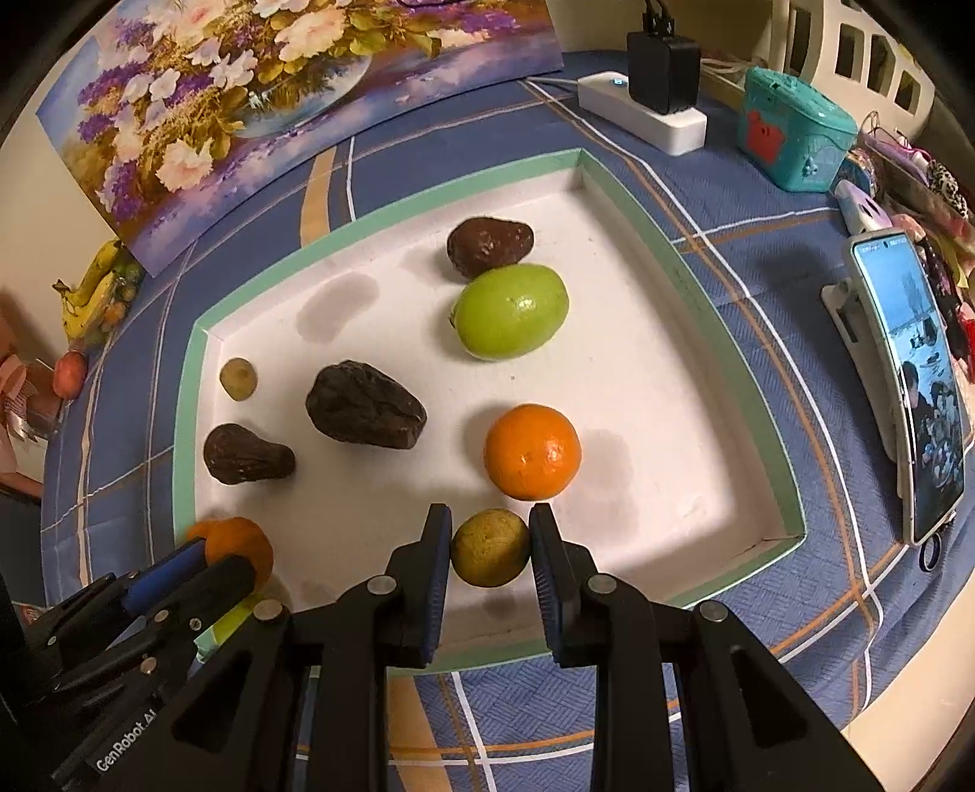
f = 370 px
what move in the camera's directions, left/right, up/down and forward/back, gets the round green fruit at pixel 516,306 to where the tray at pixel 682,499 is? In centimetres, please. Right by 6.8 centimeters, down by 7.6 centimeters, back by 0.5 centimeters.
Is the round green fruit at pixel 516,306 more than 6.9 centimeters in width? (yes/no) No.
